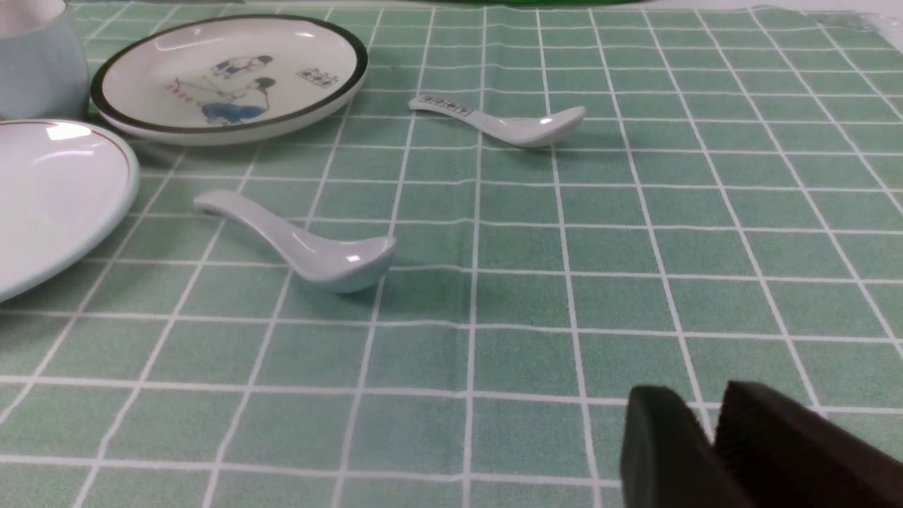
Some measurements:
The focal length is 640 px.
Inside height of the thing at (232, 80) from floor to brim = 18 mm
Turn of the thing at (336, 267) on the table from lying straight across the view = 33°
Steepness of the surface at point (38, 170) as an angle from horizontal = 7°
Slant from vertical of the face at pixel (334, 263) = 77°
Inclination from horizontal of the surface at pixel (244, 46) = 13°
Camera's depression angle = 42°
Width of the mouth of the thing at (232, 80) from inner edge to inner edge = 179 mm
